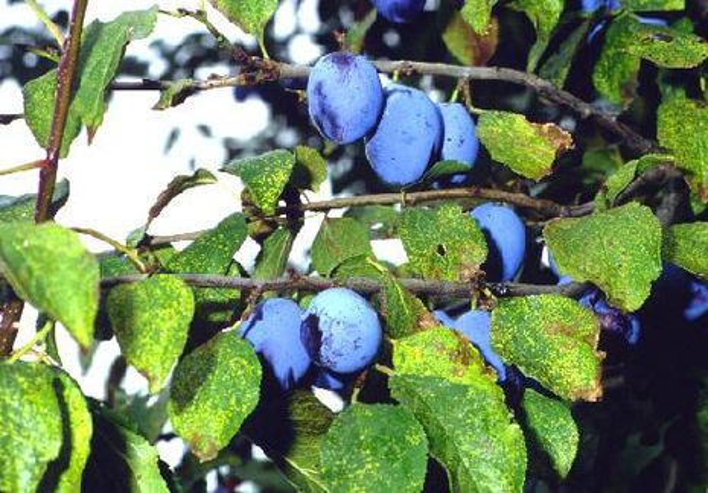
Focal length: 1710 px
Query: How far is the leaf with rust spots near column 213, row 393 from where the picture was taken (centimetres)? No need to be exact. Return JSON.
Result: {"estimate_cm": 61}
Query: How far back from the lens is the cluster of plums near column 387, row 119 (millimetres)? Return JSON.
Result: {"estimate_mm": 761}
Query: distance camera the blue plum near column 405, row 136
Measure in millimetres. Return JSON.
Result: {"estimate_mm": 753}
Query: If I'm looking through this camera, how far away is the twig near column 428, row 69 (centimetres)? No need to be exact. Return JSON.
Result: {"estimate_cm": 76}
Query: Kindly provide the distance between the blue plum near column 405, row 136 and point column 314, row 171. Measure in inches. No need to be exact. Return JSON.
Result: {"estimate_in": 2}
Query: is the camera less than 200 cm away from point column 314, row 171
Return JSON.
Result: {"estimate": true}
